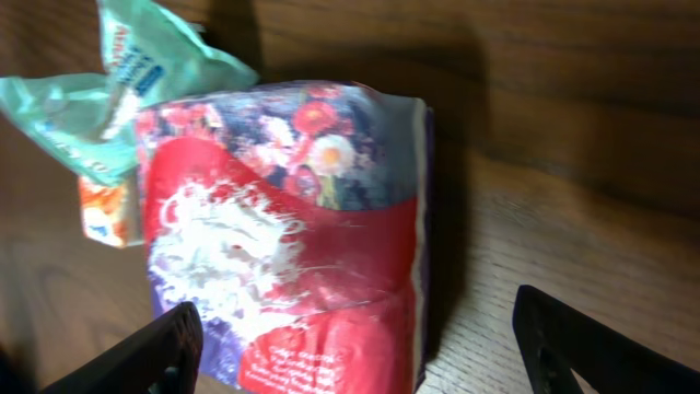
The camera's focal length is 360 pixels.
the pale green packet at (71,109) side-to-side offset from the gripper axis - 14.5 centimetres left.
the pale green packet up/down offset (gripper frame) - 3.5 centimetres up.
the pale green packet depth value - 18.4 centimetres.
